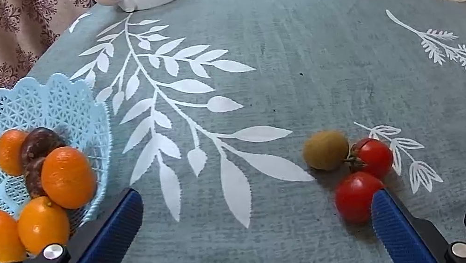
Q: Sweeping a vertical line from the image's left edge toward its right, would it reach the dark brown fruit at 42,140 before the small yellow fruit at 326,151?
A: Yes
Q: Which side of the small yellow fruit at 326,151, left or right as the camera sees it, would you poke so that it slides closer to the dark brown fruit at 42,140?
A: Right
